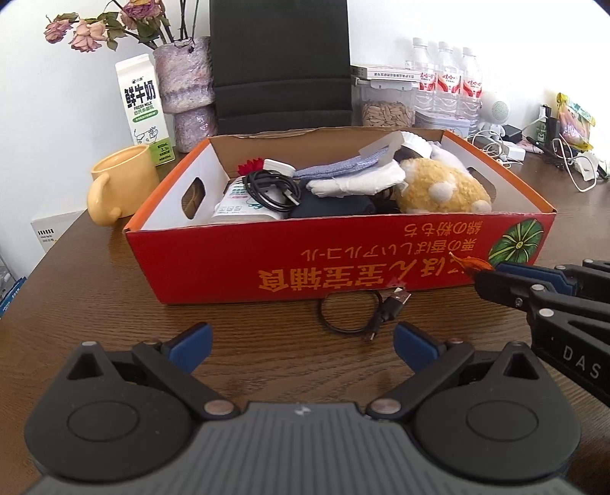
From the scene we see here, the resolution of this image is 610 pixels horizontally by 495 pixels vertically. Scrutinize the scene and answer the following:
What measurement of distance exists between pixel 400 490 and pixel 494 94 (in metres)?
0.737

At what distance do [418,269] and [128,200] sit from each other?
1.169 feet

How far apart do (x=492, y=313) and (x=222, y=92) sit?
0.541 meters

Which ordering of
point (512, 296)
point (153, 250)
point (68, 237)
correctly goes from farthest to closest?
point (68, 237) → point (153, 250) → point (512, 296)

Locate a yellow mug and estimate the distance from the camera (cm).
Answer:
[122, 182], 30.9 cm

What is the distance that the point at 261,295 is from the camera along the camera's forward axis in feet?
0.655

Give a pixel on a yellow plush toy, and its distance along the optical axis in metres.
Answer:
(442,190), 0.202 metres

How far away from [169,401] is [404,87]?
54.0cm

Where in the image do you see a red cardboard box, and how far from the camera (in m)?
(343,262), 0.179 m

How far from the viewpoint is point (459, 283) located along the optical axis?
198 mm

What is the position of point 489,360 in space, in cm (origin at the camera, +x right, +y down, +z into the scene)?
(6.2, 3.5, 7.6)

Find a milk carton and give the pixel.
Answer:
(142,110)

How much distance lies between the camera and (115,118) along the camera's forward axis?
1.857 feet

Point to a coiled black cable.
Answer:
[270,190]

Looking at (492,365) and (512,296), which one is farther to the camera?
(512,296)

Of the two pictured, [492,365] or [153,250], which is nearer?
[492,365]

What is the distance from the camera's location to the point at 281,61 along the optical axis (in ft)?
1.394

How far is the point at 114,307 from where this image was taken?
21.0 cm

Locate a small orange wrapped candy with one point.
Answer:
[471,263]

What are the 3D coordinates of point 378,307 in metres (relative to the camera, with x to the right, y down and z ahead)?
(0.052, 0.037, 0.191)

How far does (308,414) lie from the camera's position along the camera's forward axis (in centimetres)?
5.7

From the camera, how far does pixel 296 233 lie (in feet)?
0.535

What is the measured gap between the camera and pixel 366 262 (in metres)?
0.180
